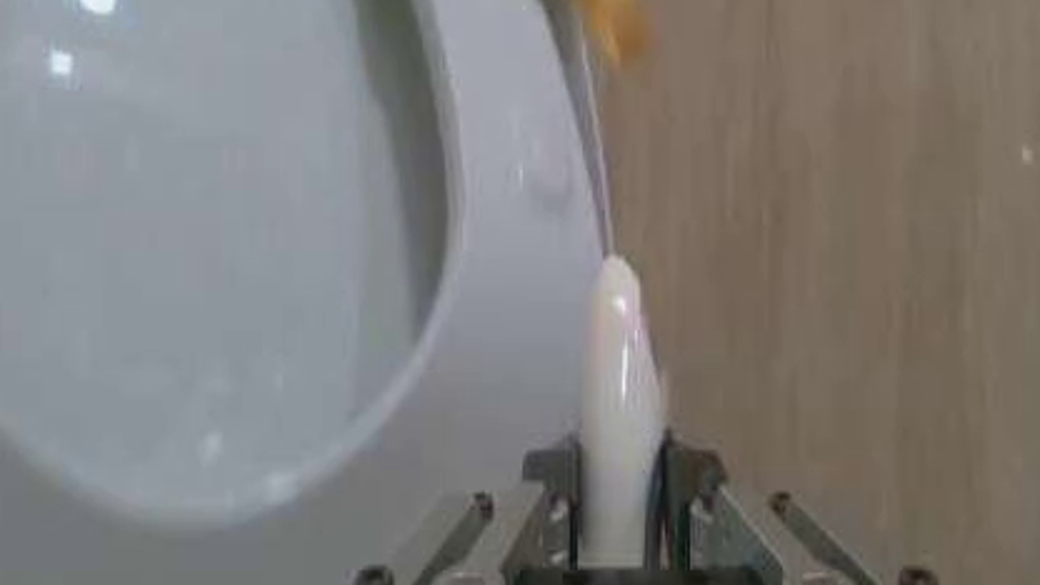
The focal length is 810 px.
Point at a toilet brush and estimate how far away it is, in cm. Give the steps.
Position in the image: (618, 401)
Opposite edges: (581, 412), (666, 412)
Apparent span = 666 - 581 = 85 px
True span: about 2.2 cm
Distance from the camera = focal length * true span / apparent span = 810 * 2.2 / 85 = 21.0 cm
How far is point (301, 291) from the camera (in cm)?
36.7
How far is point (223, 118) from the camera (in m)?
0.366
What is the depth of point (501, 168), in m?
0.373
